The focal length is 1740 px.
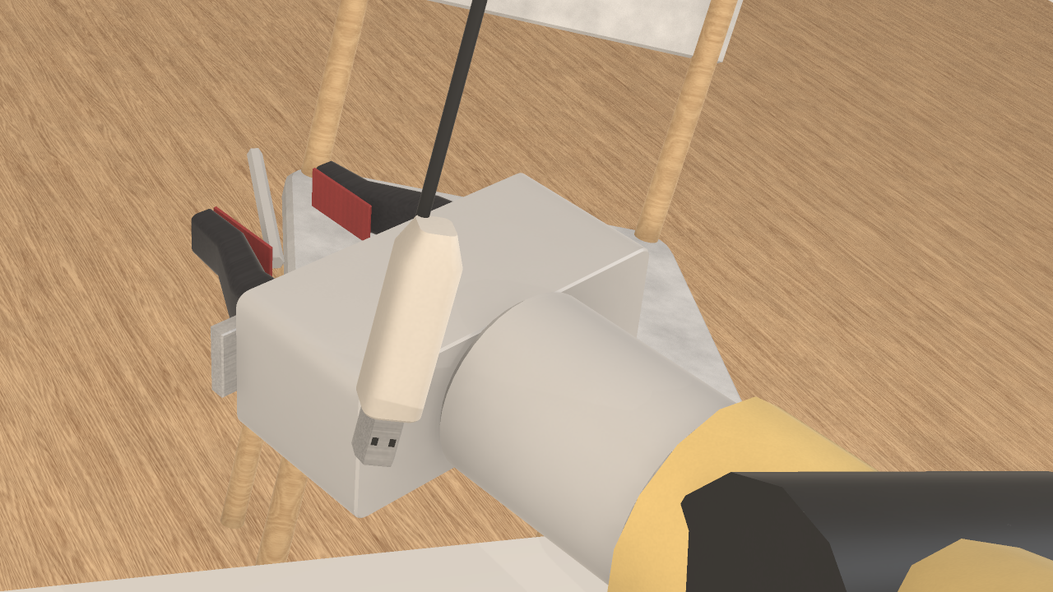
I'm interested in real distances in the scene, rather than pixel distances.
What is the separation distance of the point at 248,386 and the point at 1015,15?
221.79 inches

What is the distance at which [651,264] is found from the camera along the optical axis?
1.900 metres

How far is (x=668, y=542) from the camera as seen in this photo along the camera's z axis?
0.439 m

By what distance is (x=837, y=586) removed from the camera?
1.255ft

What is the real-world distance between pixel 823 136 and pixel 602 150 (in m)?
0.722

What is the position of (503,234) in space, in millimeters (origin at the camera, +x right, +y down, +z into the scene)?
(-7, -19, 535)

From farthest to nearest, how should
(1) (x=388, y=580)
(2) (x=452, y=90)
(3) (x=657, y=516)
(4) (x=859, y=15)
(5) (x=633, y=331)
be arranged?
(4) (x=859, y=15) → (1) (x=388, y=580) → (5) (x=633, y=331) → (3) (x=657, y=516) → (2) (x=452, y=90)

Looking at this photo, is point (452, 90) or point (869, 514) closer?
point (452, 90)

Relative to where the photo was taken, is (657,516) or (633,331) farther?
(633,331)

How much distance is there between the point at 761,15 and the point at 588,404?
4539 mm

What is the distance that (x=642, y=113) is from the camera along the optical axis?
3836mm

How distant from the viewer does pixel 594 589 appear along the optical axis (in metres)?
0.831

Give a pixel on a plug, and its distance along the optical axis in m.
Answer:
(405, 335), 0.324 m

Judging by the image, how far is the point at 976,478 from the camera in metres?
0.441

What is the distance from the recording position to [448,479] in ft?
7.478

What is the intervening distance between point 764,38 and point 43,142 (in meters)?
2.348

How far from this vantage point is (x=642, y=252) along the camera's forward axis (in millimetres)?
536

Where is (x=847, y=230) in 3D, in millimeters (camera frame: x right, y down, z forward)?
(648, -132, 3520)
